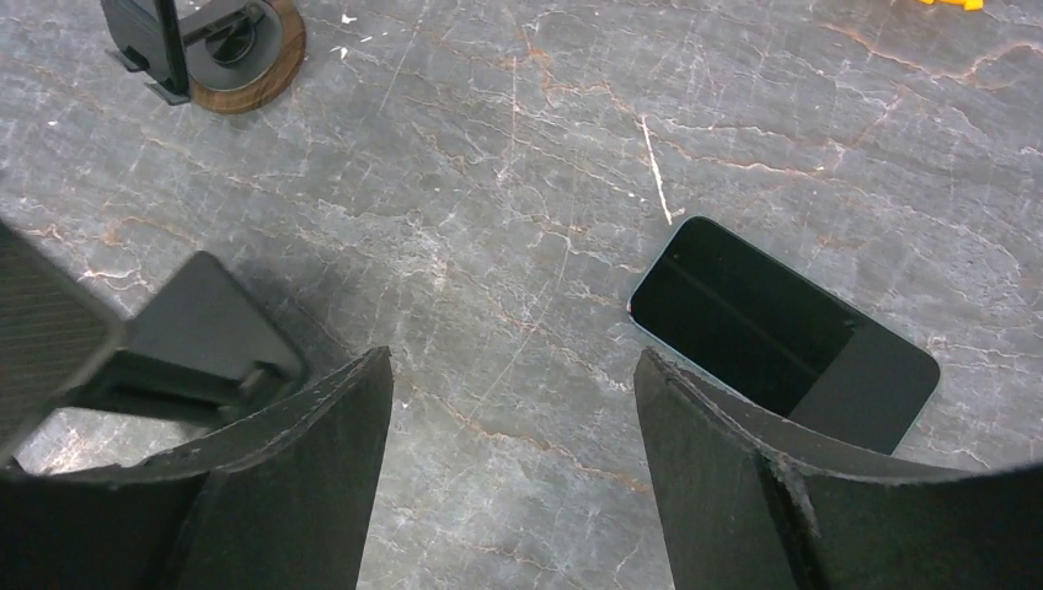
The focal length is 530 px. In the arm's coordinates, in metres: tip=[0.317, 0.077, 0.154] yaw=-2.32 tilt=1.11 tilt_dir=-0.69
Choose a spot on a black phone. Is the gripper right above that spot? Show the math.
Black phone: pixel (782, 333)
Spot straight below the gripper: (549, 383)
Offset right in the image ≈ 0.120 m
Offset up in the image ≈ 0.024 m
Image right, in the arm's axes = (cos(yaw), sin(yaw)) = (cos(-2.32), sin(-2.32)) = (-0.681, -0.732)
Image up, in the arm's axes = (-sin(yaw), cos(yaw)) = (0.732, -0.681)
Move = offset right × image right + offset up × image up = 0.120 × (-0.681, -0.732) + 0.024 × (0.732, -0.681) = (-0.064, -0.104) m
New position = tip + move = (0.317, 0.077) + (-0.064, -0.104) = (0.253, -0.027) m
Distance to move = √((-0.064)² + (-0.104)²) = 0.122 m
Lined up (within 0.02 m)? 0.122 ≥ 0.02, so no
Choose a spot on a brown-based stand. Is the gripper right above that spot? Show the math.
Brown-based stand: pixel (235, 42)
Spot straight below the gripper: (549, 383)
Offset right in the image ≈ -0.205 m
Offset up in the image ≈ 0.225 m
Image right, in the arm's axes = (cos(yaw), sin(yaw)) = (cos(-2.32), sin(-2.32)) = (-0.681, -0.732)
Image up, in the arm's axes = (-sin(yaw), cos(yaw)) = (0.732, -0.681)
Move = offset right × image right + offset up × image up = -0.205 × (-0.681, -0.732) + 0.225 × (0.732, -0.681) = (0.304, -0.003) m
New position = tip + move = (0.317, 0.077) + (0.304, -0.003) = (0.621, 0.074) m
Distance to move = √(0.304² + (-0.003)²) = 0.304 m
Lined up (within 0.02 m)? 0.304 ≥ 0.02, so no
